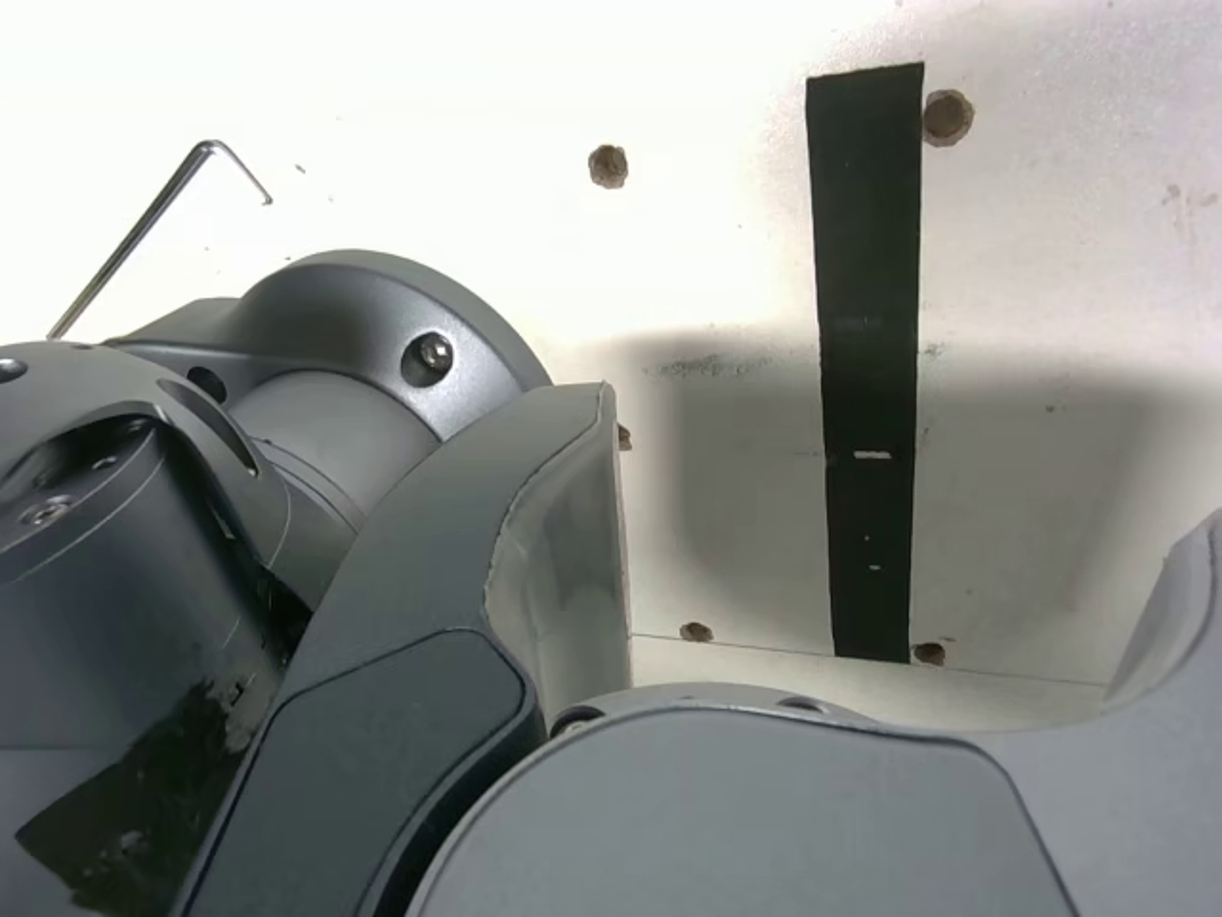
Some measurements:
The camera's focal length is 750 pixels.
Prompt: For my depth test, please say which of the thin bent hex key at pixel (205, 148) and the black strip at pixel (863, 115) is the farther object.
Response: the thin bent hex key

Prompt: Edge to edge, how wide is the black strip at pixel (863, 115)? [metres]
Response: approx. 0.019 metres

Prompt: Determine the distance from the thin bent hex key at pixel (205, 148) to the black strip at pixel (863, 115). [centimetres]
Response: approx. 15.3 centimetres

